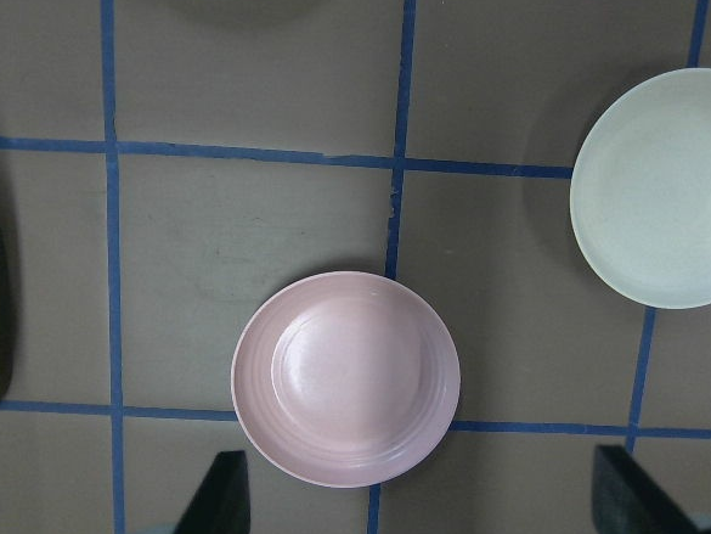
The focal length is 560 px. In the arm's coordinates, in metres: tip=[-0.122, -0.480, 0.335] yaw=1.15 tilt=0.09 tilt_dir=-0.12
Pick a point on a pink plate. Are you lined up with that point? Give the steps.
Pink plate: at (346, 363)
Going straight down, the gripper lands at: (376, 250)
Offset right in the image ≈ -0.029 m
Offset up in the image ≈ -0.105 m
Image right, in the arm's axes = (cos(yaw), sin(yaw)) = (cos(1.15), sin(1.15)) = (0.408, 0.913)
Image up, in the arm's axes = (-sin(yaw), cos(yaw)) = (-0.913, 0.408)
Move = offset right · image right + offset up · image up = -0.029 · (0.408, 0.913) + (-0.105) · (-0.913, 0.408) = (0.084, -0.069) m
New position = tip + move = (-0.122, -0.480) + (0.084, -0.069) = (-0.038, -0.549) m
Length of the move = √(0.084² + (-0.069)²) = 0.109 m
Lined up (within 0.02 m)? 0.109 ≥ 0.02, so no
